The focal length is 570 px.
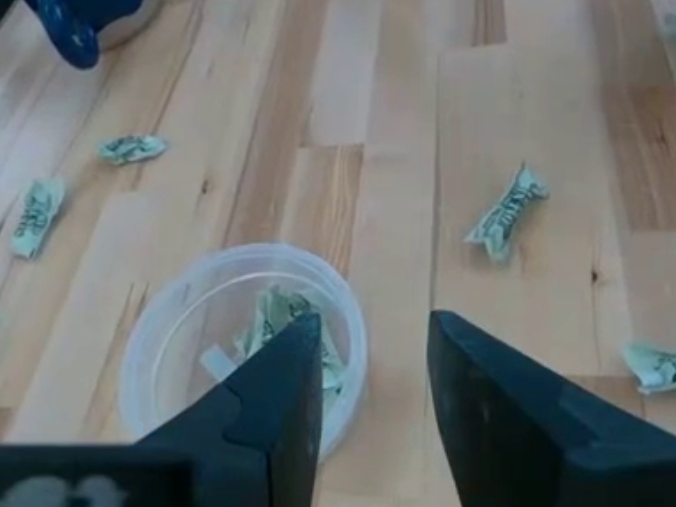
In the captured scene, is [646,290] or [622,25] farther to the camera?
[622,25]

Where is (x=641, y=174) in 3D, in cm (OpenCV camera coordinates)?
(15.8, -4.2, 29.8)

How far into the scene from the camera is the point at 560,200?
0.300 meters

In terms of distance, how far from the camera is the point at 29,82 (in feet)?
1.623

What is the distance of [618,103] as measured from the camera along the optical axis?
1.070ft

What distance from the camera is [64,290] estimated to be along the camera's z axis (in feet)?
1.144

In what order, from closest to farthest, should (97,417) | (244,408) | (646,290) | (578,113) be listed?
(244,408)
(646,290)
(97,417)
(578,113)

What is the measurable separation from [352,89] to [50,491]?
376mm

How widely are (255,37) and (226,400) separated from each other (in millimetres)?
425

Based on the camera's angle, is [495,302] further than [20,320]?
No

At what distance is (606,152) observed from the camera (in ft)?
1.018

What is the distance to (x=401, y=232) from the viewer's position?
12.35 inches

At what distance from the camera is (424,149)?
1.122 feet

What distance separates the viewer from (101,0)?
1.485 feet

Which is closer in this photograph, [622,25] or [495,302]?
[495,302]

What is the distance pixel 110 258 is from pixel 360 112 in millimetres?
185

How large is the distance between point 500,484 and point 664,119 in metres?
0.304

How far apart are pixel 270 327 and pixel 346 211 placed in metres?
0.097

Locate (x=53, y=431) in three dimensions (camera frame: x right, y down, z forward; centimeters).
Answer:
(-14.9, 9.3, 29.7)

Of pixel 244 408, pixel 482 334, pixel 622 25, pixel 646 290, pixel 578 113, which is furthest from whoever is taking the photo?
pixel 622 25

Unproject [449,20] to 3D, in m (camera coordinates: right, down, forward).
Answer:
(0.079, -0.166, 0.404)

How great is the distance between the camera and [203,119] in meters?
0.407

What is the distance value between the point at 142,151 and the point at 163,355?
0.615 feet
